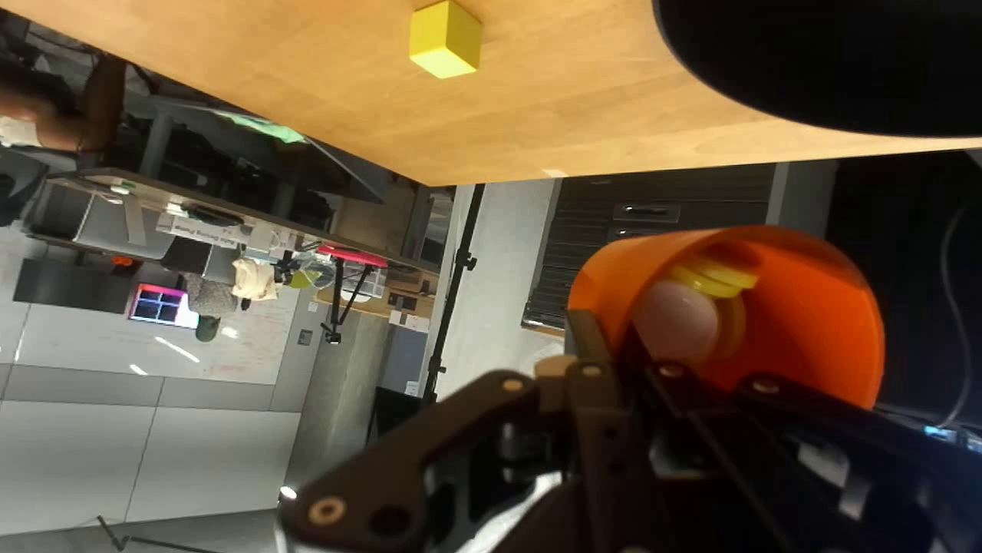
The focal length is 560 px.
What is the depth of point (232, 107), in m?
1.743
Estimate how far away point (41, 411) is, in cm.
355.3
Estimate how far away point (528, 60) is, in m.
0.377
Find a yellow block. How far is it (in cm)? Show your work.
Pixel: (445, 28)
Edge pixels: (410, 37), (480, 41)
Size in pixels = sqrt((480 - 410)**2 + (41 - 37)**2) = 70 px
True size ~ 4.3 cm
Distance from the camera = focal length * true size / size in pixels = 560 * 4.3 / 70 = 34.4 cm
